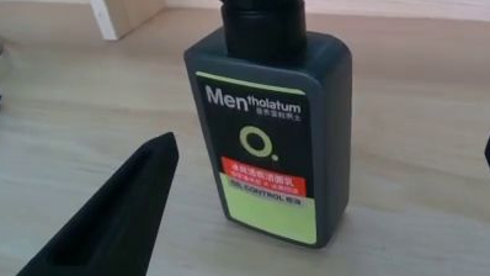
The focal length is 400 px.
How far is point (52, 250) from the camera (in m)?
0.08
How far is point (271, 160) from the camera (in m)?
0.17
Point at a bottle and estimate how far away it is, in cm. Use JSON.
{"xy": [270, 69], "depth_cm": 14.7}
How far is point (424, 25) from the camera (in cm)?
41.4
